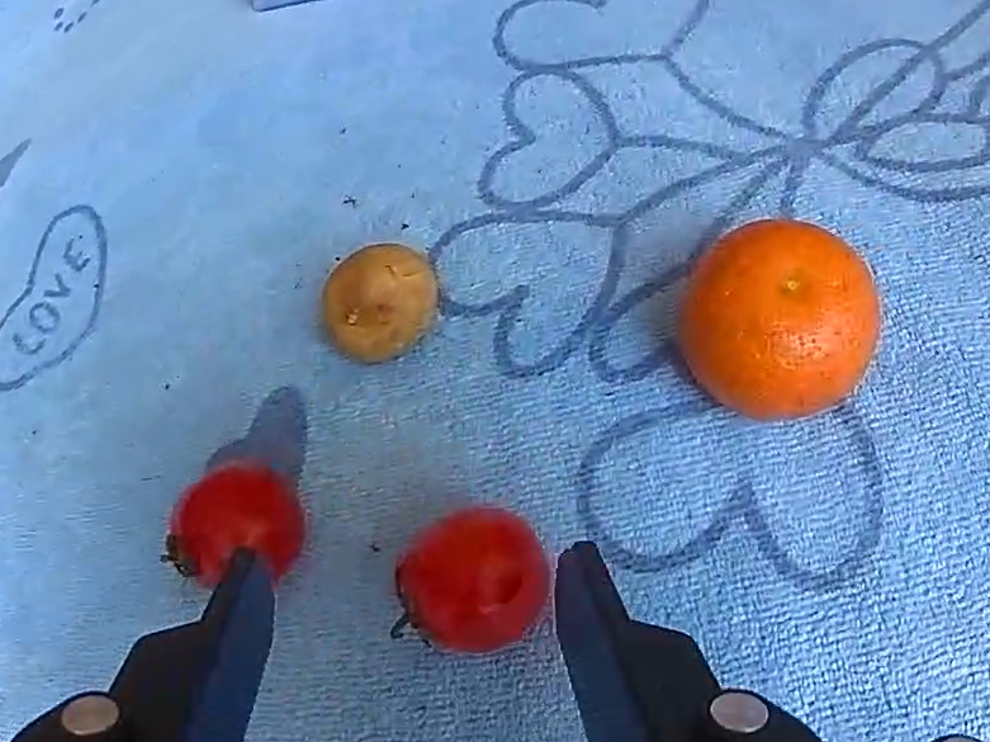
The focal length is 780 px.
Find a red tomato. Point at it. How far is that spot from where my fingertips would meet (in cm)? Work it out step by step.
Where the fingertips would meet: at (420, 580), depth ~ 12.9 cm
Red tomato: at (473, 572), depth ~ 13.4 cm
Ahead = object depth - fingertip depth = 13.4 - 12.9 = 0.5 cm
Right of the fingertips ~ 0.9 cm
Down from the fingertips ~ 0.0 cm
Total distance = sqrt(ahead**2 + right**2 + down**2) = sqrt(0.5**2 + 0.9**2 + 0.0**2) = 1.0 cm
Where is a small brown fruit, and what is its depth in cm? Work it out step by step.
Position in the image: (374, 298)
Edges: (329, 332), (432, 270)
Span in the image = sqrt((432 - 329)**2 + (332 - 270)**2) = 120 px
Physical span ~ 2.8 cm
Depth = focal length * physical span / span in the image = 780 * 2.8 / 120 = 18.2 cm
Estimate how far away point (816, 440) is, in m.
0.140
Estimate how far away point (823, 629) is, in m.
0.121
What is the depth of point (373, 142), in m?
0.238
